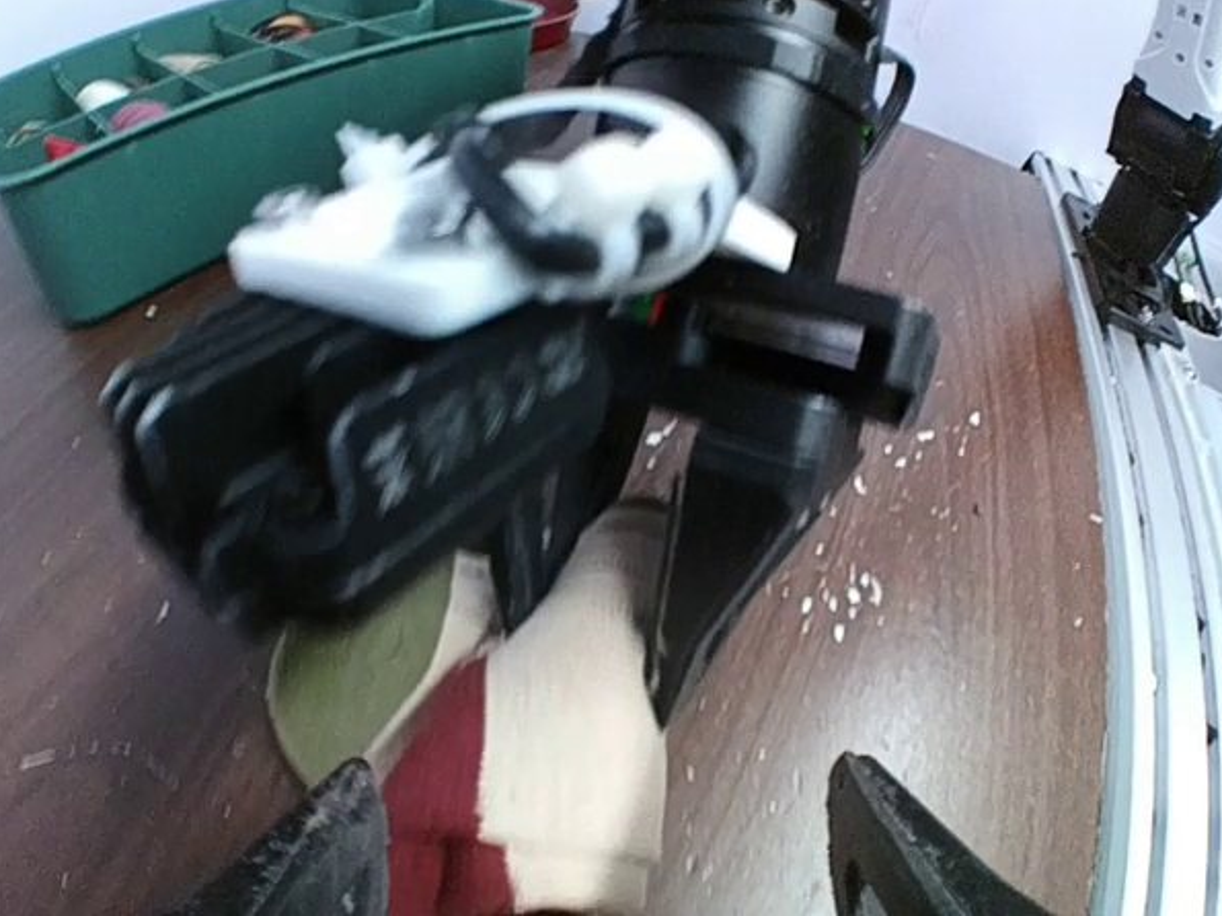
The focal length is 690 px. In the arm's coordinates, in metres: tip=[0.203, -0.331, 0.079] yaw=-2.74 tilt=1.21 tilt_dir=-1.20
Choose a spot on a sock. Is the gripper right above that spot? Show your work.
Sock: at (524, 791)
Spot straight below the gripper: (594, 829)
Gap right in the picture ≈ -0.013 m
Gap up in the picture ≈ 0.007 m
Picture right, in the arm's axes = (cos(yaw), sin(yaw)) = (cos(-2.74), sin(-2.74)) = (-0.920, -0.391)
Picture up, in the arm's axes = (-sin(yaw), cos(yaw)) = (0.391, -0.920)
Move = gap right · picture right + gap up · picture up = -0.013 · (-0.920, -0.391) + 0.007 · (0.391, -0.920) = (0.015, -0.001) m
Goal = tip + move = (0.203, -0.331) + (0.015, -0.001) = (0.218, -0.332) m
Distance to move = √(0.015² + (-0.001)²) = 0.015 m
Lined up (within 0.02 m)? 0.015 < 0.02, so yes
